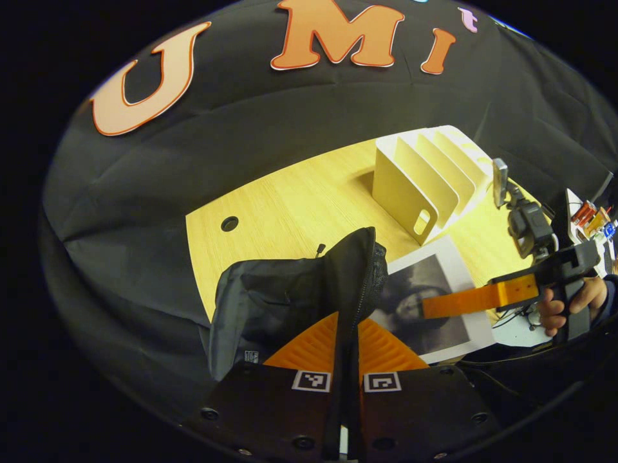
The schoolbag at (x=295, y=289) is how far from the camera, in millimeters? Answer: ~375 mm
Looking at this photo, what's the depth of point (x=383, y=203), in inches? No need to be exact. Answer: ~21 in
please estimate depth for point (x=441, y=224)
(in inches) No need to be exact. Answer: ~18 in
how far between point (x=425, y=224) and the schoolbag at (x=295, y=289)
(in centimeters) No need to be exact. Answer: ~35 cm
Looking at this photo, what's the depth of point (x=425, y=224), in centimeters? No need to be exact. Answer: ~44 cm
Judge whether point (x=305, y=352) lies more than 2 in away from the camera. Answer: yes
